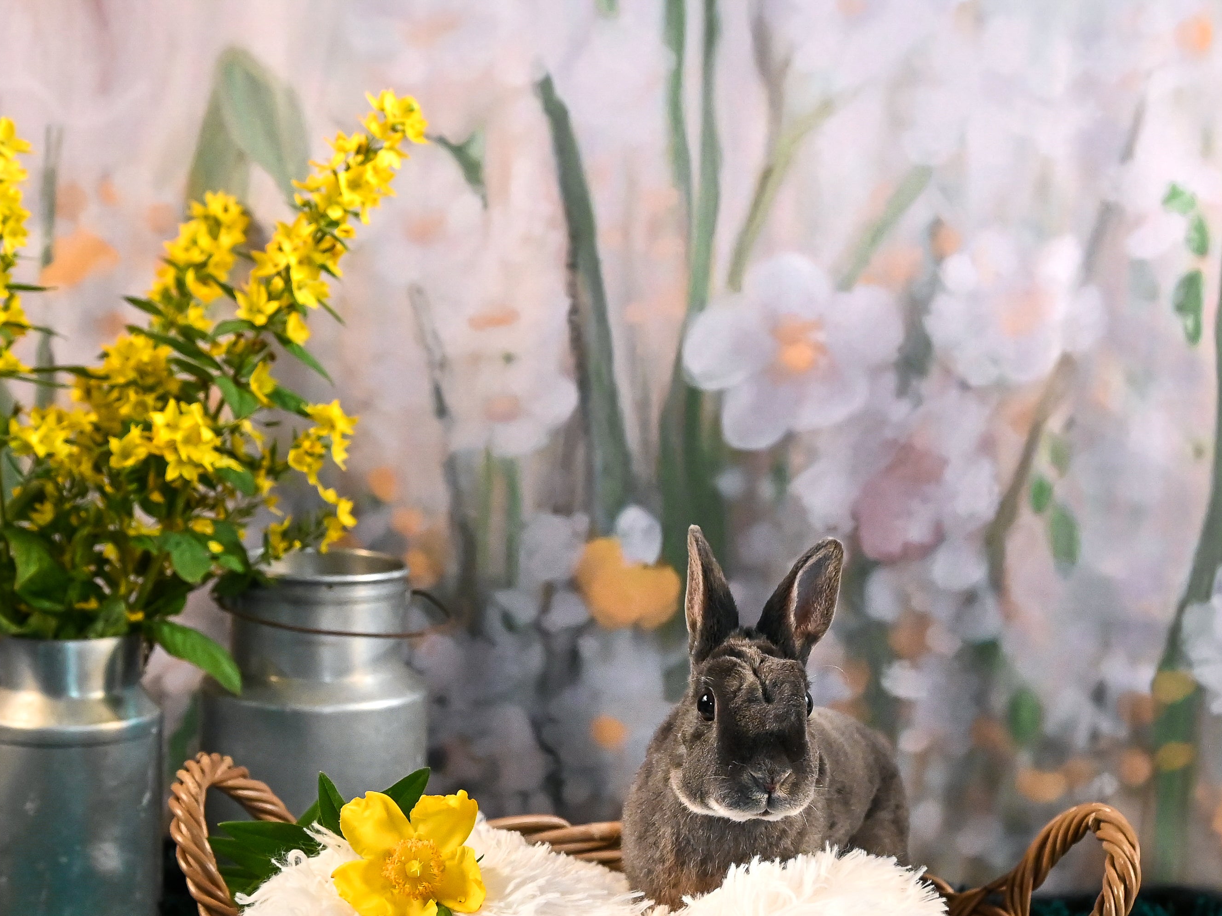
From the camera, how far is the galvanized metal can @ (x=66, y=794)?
Roughly 110.1 cm
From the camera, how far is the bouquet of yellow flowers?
Roughly 109.1 cm
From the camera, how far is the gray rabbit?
Roughly 87.9 cm
